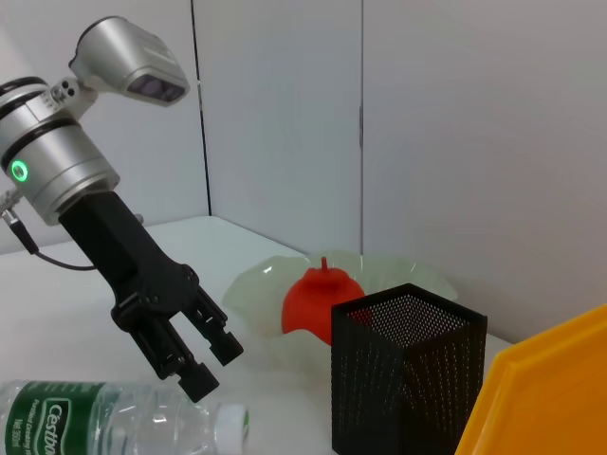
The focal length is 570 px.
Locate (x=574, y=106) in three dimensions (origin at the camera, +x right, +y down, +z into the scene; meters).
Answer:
(0.213, -0.099, 0.469)

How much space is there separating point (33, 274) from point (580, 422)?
68.3 cm

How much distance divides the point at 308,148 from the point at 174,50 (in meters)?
0.331

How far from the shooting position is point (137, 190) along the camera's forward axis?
96.2 centimetres

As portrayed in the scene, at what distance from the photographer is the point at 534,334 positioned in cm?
54.4

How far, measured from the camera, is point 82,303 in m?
0.673

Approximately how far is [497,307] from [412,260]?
115mm

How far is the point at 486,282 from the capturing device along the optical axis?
22.72 inches

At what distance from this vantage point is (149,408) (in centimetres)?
38.3

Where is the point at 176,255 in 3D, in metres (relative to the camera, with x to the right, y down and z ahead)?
(-0.193, 0.039, 0.832)

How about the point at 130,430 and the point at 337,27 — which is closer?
the point at 130,430

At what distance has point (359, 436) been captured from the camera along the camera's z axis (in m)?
0.377

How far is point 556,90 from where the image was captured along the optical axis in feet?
1.568

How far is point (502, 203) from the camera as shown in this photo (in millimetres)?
542

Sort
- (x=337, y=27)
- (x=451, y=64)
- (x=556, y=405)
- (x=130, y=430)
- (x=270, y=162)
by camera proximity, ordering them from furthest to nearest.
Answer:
(x=270, y=162), (x=337, y=27), (x=451, y=64), (x=130, y=430), (x=556, y=405)

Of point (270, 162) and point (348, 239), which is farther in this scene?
point (270, 162)

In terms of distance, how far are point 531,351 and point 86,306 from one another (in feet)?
1.715

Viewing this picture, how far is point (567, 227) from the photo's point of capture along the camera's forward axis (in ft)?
1.623

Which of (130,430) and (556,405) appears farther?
(130,430)

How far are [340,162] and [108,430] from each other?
1.445ft

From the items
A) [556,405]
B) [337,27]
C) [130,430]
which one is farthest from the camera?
[337,27]

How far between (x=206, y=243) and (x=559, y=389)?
64.5cm

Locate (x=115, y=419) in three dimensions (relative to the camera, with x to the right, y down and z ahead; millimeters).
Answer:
(-126, 123, 375)
